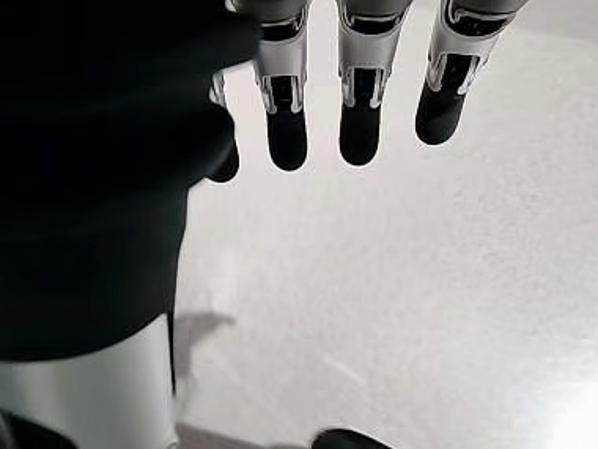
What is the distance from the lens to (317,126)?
805 millimetres

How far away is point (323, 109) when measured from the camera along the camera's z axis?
2.672 ft

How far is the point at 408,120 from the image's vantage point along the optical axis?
0.762 m

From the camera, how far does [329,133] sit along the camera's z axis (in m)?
0.792

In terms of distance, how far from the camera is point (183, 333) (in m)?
0.717

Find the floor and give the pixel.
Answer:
[590,296]
